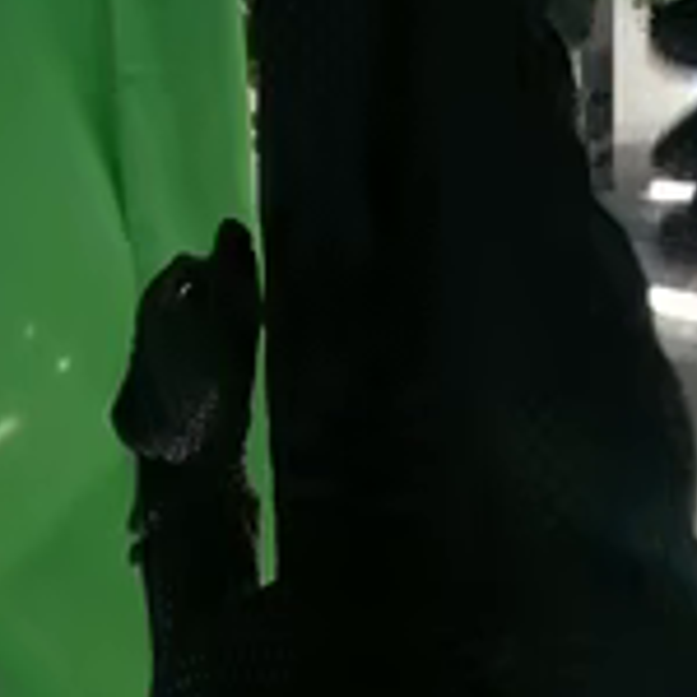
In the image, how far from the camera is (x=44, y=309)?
114.2 cm

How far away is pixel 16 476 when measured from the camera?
113.1 centimetres

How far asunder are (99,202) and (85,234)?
0.169 ft

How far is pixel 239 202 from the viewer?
4.798ft

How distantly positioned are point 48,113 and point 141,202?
0.216m

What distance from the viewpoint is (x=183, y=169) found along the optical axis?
133.2 cm

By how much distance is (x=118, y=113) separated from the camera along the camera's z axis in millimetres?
1212

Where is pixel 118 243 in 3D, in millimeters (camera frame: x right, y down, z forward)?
(-536, -139, 1244)

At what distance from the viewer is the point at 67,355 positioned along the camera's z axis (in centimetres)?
118.5

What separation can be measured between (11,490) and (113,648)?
1.079ft

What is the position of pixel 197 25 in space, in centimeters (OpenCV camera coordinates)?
(-38.4, -46.5, 133.8)

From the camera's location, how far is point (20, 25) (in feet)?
3.502

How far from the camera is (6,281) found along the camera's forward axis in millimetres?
1087

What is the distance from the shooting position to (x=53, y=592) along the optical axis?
1201 millimetres

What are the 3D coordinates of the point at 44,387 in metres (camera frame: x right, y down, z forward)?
(-0.653, 0.047, 1.155)
